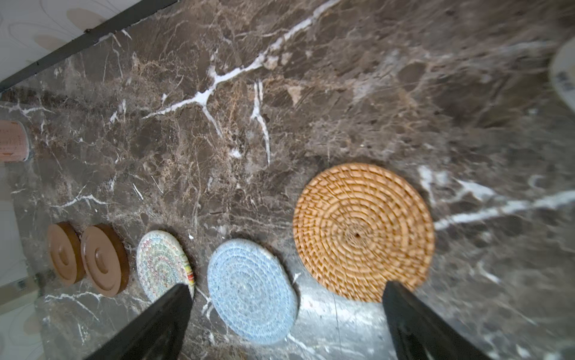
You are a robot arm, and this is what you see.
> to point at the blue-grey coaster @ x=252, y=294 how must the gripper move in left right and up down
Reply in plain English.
Roughly 3.6 centimetres left and 10.5 centimetres down.
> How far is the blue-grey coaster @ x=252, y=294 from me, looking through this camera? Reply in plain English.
20.8 centimetres, roughly.
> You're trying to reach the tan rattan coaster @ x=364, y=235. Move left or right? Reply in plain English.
Right, I think.
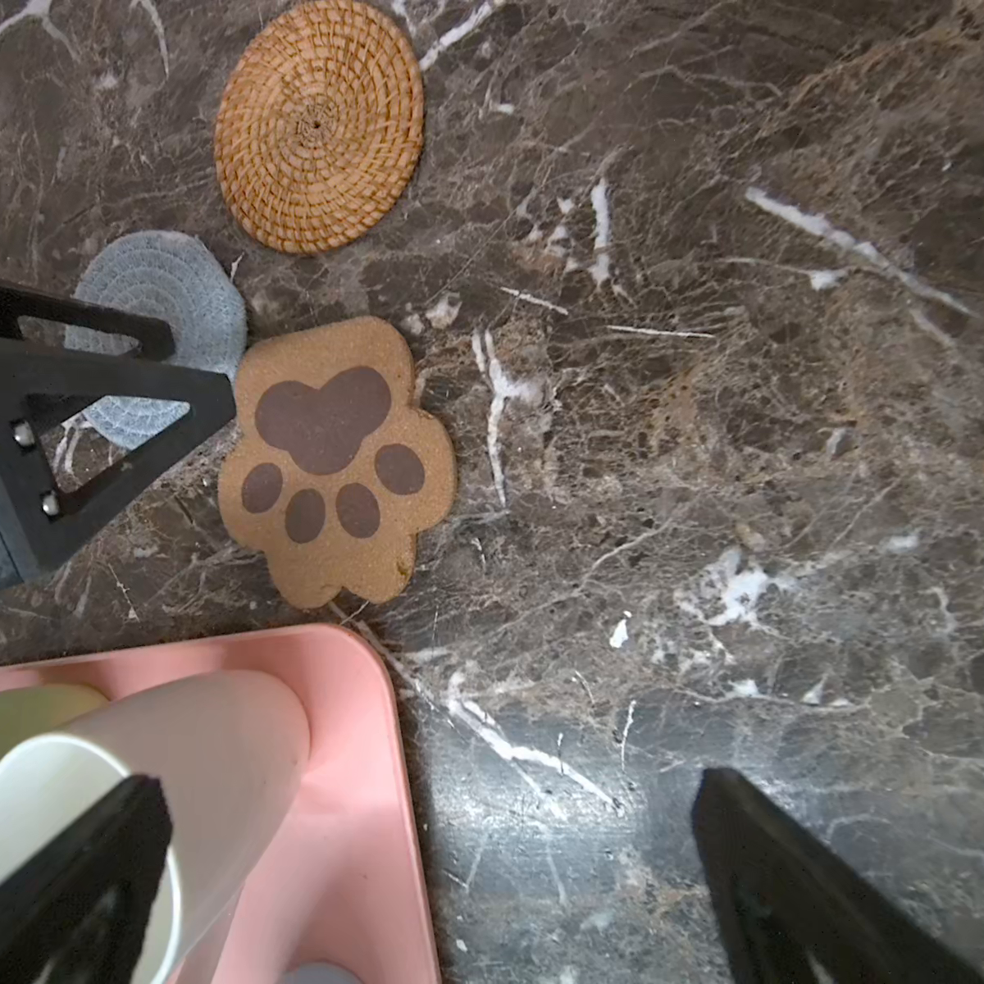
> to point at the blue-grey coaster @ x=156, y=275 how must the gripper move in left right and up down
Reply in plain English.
Roughly 14.0 centimetres left and 5.4 centimetres up.
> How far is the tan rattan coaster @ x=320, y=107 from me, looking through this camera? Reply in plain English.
25.4 centimetres, roughly.
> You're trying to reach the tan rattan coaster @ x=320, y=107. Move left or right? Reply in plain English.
Left, I think.
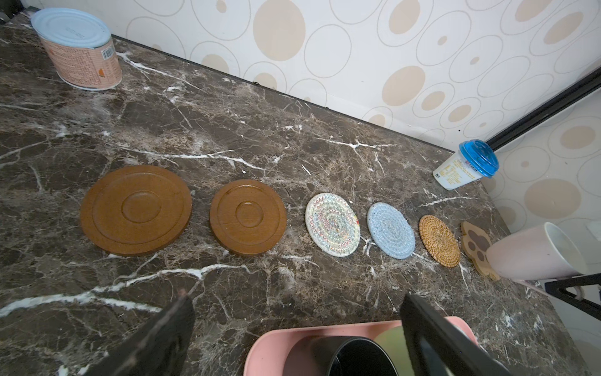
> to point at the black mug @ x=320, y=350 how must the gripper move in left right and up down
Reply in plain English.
Roughly 2.1 centimetres right and 13.0 centimetres down.
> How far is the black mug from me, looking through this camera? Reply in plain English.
19.9 centimetres, roughly.
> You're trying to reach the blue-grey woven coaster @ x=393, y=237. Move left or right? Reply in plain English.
Right, I think.
